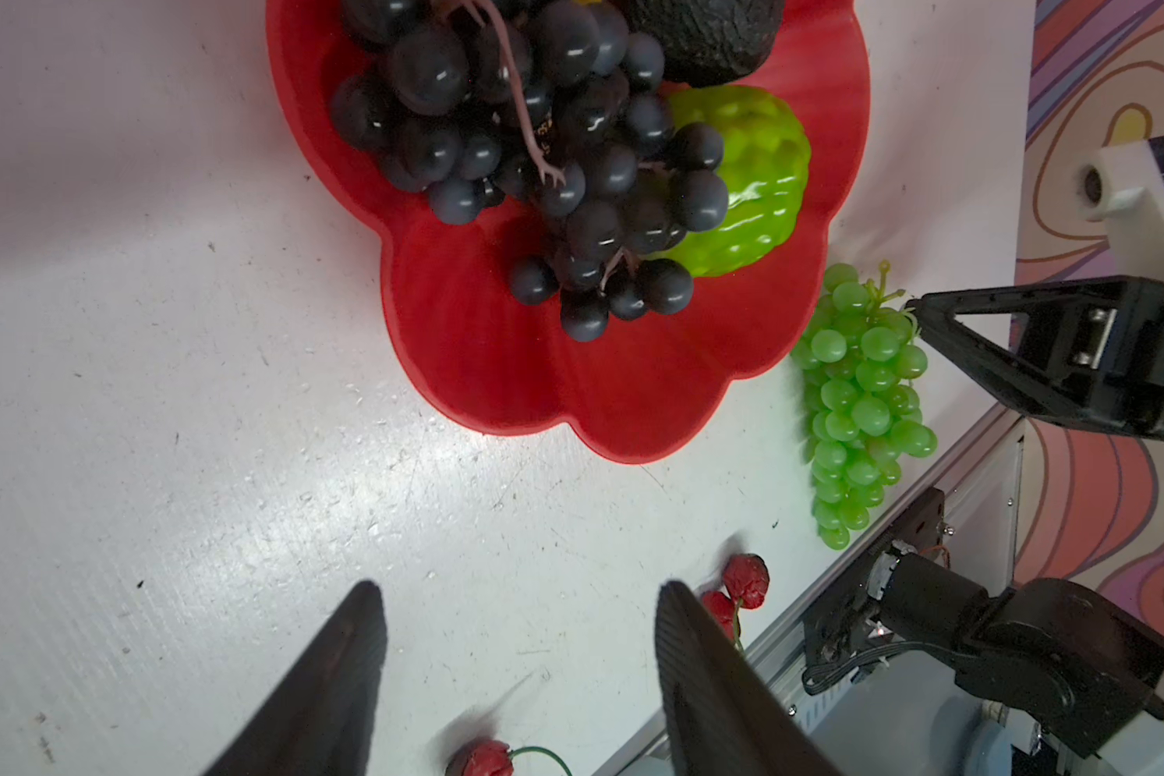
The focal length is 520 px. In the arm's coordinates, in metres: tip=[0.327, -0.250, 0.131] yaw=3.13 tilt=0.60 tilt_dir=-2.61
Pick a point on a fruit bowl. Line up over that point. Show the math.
Fruit bowl: pixel (491, 359)
Going straight down, the gripper lands at: (349, 416)
Error right in the image ≈ 0.042 m
Error up in the image ≈ 0.021 m
Image right, in the arm's axes = (cos(yaw), sin(yaw)) = (cos(3.13), sin(3.13)) = (-1.000, 0.012)
Image up, in the arm's axes = (-sin(yaw), cos(yaw)) = (-0.012, -1.000)
Move = error right × image right + error up × image up = 0.042 × (-1.000, 0.012) + 0.021 × (-0.012, -1.000) = (-0.042, -0.020) m
Goal = tip + move = (0.327, -0.250) + (-0.042, -0.020) = (0.285, -0.270) m
Length of the move = √((-0.042)² + (-0.020)²) = 0.047 m
Lined up before moving (within 0.02 m)? 0.047 ≥ 0.02, so no
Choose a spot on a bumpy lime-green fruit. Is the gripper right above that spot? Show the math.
Bumpy lime-green fruit: pixel (766, 155)
Going straight down, the gripper lands at: (349, 416)
Error right in the image ≈ 0.129 m
Error up in the image ≈ 0.088 m
Image right, in the arm's axes = (cos(yaw), sin(yaw)) = (cos(3.13), sin(3.13)) = (-1.000, 0.012)
Image up, in the arm's axes = (-sin(yaw), cos(yaw)) = (-0.012, -1.000)
Move = error right × image right + error up × image up = 0.129 × (-1.000, 0.012) + 0.088 × (-0.012, -1.000) = (-0.130, -0.086) m
Goal = tip + move = (0.327, -0.250) + (-0.130, -0.086) = (0.197, -0.336) m
Length of the move = √((-0.130)² + (-0.086)²) = 0.156 m
Lined up (within 0.02 m)? 0.156 ≥ 0.02, so no
